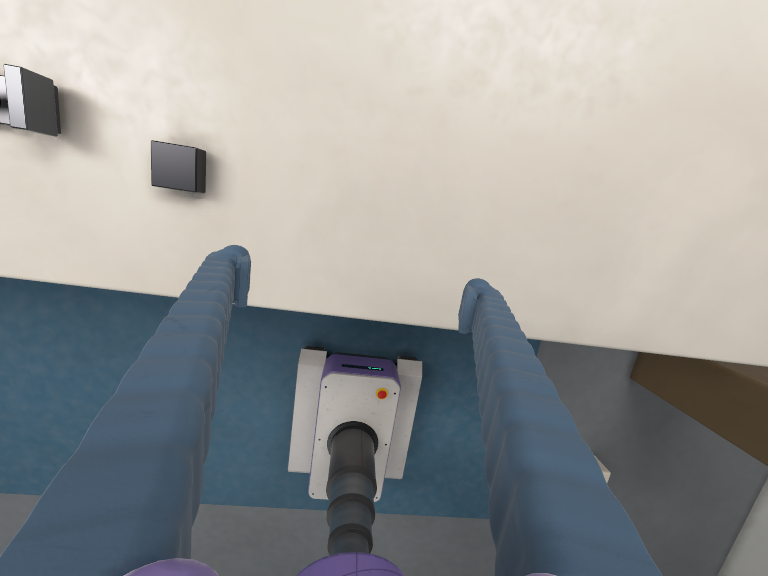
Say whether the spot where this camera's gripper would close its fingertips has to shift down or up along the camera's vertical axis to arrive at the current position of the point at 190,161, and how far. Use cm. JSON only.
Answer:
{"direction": "up", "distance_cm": 17.2}

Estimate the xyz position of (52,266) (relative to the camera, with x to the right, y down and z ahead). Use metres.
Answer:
(-0.503, -0.033, 0.494)

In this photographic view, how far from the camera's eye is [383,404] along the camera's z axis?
4.019 ft

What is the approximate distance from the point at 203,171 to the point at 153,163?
60mm

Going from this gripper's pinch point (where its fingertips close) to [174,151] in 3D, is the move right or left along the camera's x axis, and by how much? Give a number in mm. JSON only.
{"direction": "left", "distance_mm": 261}

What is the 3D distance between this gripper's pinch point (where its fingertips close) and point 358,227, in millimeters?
232

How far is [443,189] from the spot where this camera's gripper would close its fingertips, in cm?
28.2

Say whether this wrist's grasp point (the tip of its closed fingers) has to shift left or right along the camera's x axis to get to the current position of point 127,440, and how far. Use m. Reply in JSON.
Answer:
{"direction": "left", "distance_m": 0.031}

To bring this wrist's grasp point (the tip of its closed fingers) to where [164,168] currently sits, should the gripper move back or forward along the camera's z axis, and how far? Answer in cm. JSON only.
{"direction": "forward", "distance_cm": 14.3}

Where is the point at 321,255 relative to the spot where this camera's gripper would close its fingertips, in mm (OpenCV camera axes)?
(-77, -51, 218)

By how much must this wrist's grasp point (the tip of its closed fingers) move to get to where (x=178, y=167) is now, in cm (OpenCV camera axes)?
(-25.9, -16.4, 14.4)

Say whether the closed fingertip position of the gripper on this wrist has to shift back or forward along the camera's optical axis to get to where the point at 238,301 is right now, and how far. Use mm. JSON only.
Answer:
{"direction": "back", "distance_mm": 48}

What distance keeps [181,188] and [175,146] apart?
54mm

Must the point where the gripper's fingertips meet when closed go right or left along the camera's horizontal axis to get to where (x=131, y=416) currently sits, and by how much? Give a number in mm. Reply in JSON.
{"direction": "left", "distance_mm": 35}

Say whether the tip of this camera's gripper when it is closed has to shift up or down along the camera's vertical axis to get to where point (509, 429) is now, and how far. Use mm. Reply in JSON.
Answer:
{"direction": "down", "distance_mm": 43}

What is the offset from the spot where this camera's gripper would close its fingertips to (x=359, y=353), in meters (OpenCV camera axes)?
(-0.084, 0.288, 1.123)

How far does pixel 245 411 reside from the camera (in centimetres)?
145.3

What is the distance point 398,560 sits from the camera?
5.730 feet

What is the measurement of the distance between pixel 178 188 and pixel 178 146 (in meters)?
0.055

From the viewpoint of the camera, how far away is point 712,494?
5.897 feet
